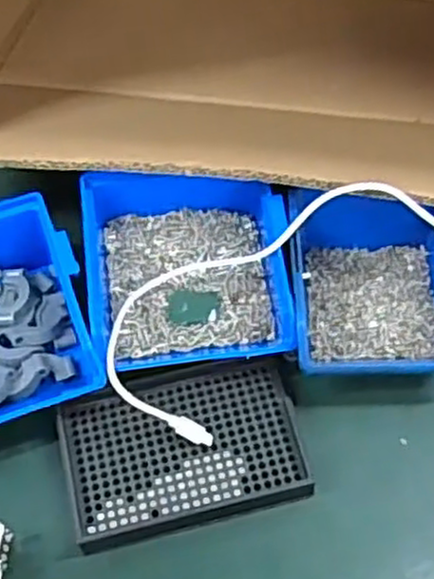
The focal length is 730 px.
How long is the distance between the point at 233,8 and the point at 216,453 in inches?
15.63

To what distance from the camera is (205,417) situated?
43.1 cm

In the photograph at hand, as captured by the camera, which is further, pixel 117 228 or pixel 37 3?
pixel 37 3

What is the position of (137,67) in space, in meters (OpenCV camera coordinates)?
(-0.060, -0.167, 0.585)

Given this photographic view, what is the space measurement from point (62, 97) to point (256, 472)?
0.304 metres

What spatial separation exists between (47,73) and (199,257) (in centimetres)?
19.8

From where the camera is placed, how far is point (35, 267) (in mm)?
493

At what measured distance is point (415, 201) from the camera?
431 millimetres

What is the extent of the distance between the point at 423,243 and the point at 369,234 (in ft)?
0.120

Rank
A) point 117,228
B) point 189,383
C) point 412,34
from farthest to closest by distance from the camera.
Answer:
point 412,34 → point 117,228 → point 189,383

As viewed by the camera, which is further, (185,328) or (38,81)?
(38,81)

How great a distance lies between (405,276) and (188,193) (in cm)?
15.5

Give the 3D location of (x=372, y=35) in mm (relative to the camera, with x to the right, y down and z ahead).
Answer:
(126, -202, 611)

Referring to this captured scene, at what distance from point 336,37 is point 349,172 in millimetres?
172

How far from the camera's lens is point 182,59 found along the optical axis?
1.943ft

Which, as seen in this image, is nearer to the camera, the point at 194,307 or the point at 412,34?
the point at 194,307

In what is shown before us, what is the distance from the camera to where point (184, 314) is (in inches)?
18.31

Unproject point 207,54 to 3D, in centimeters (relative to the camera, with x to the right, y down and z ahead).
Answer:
(-0.7, -18.2, 60.0)

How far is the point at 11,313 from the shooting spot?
47.5cm

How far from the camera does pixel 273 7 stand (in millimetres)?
643

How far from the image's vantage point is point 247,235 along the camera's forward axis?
490mm

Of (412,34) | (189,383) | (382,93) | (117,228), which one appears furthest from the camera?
(412,34)

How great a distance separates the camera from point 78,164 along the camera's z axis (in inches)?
17.88
